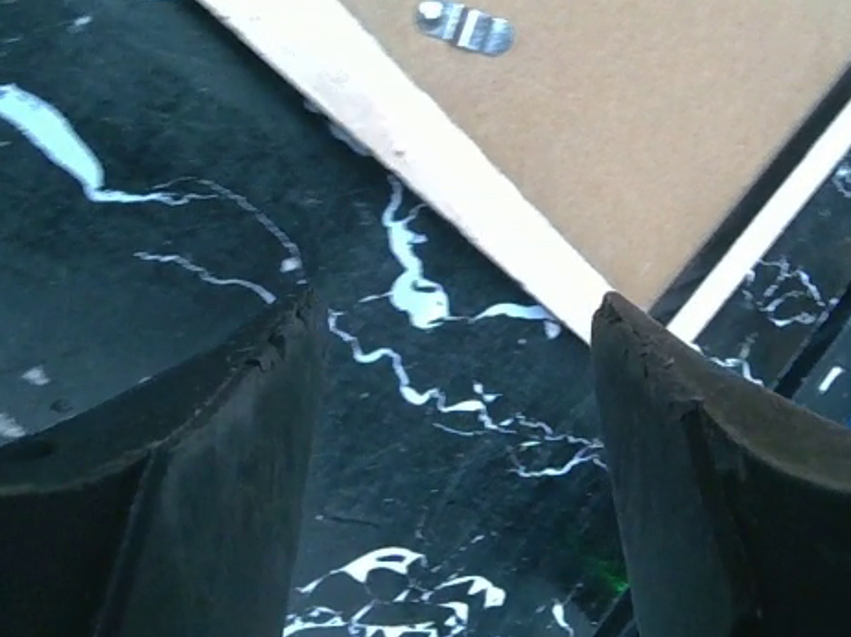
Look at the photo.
1. From this vantage point, how far off is the small metal clip at 457,24?
[A] 0.073 meters
[B] 0.034 meters
[C] 0.159 meters
[D] 0.016 meters
[C] 0.159 meters
